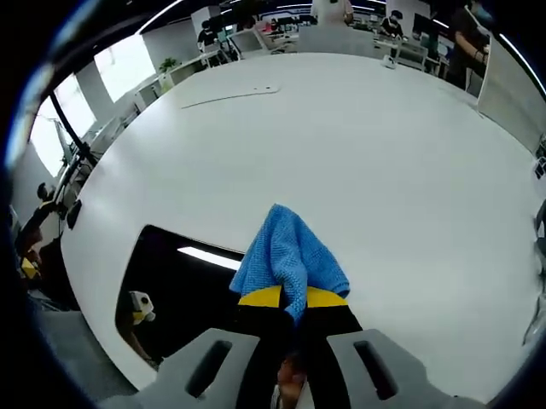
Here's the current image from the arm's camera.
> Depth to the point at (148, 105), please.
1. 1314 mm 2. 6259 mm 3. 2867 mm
3. 2867 mm
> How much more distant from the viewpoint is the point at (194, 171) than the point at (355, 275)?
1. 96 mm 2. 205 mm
1. 96 mm
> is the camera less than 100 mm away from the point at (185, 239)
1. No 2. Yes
1. No
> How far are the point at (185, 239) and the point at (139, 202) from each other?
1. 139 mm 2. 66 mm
1. 139 mm
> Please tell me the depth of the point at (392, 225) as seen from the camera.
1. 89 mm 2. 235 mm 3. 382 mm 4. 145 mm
4. 145 mm
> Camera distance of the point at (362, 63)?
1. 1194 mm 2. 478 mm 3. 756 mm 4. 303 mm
2. 478 mm
